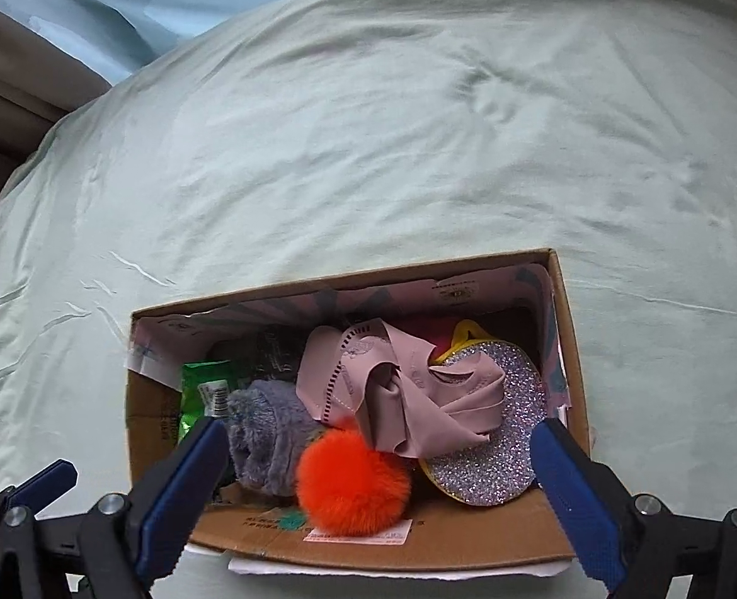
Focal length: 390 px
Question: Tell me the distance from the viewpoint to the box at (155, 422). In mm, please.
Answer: That's 276 millimetres.

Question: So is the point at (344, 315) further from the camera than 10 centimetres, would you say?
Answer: yes

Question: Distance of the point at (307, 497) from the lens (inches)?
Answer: Maybe 8.4 inches.

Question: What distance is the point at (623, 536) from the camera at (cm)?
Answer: I'd say 5.9 centimetres.

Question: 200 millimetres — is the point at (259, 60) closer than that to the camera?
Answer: no

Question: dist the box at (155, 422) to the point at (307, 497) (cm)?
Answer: 15.5 centimetres

